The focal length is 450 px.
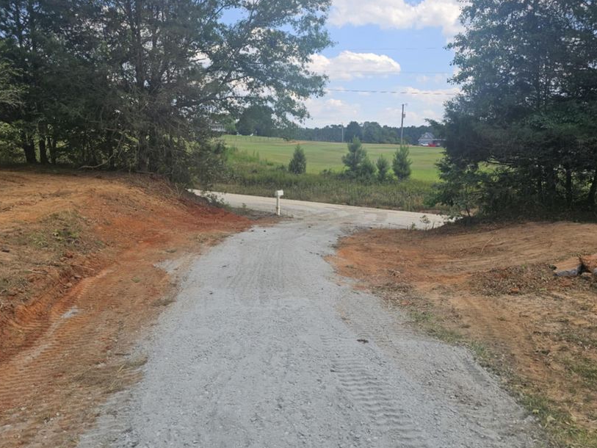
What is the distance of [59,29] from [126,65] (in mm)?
3549

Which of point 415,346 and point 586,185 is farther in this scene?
point 586,185

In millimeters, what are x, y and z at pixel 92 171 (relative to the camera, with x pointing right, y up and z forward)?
(-8441, 2139, 18472)

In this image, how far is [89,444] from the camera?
2.91 metres

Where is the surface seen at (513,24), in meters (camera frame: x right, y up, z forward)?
(6.32, 5.85, 13.40)

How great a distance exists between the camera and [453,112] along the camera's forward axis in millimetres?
13931

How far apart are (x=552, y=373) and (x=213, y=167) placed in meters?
17.1

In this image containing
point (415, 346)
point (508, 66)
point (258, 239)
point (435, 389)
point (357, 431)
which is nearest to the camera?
point (357, 431)

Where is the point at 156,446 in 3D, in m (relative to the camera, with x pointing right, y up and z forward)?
(-0.92, -1.44, 2.88)

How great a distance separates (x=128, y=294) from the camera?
6.29m

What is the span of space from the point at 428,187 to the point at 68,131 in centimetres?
2671

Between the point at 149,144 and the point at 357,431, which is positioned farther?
the point at 149,144

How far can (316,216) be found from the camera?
22.3 m

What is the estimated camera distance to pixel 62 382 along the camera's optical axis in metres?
3.75

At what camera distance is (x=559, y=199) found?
12772 mm

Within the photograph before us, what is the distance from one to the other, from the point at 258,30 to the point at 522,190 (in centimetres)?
1229

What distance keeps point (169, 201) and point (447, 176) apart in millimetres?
9569

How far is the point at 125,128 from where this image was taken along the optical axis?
16978mm

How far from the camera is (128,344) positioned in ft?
15.0

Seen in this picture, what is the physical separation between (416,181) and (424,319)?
3771 cm

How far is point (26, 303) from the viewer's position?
529 centimetres

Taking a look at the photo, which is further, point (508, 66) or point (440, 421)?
point (508, 66)

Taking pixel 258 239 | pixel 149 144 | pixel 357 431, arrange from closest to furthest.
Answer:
pixel 357 431, pixel 258 239, pixel 149 144
